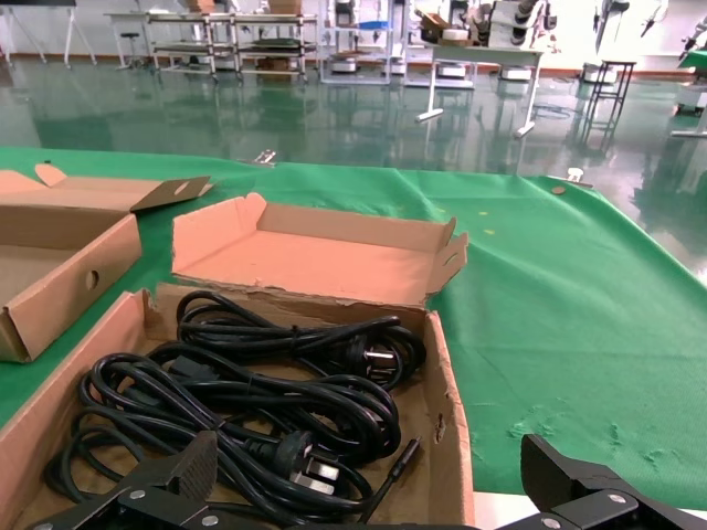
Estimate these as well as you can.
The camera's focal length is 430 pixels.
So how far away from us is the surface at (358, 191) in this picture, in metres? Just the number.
0.73

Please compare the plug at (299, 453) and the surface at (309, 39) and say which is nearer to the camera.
plug at (299, 453)

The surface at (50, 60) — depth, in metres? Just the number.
4.78

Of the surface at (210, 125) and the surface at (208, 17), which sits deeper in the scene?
surface at (208, 17)

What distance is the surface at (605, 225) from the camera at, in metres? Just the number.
0.62

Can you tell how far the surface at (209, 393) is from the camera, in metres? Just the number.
0.30

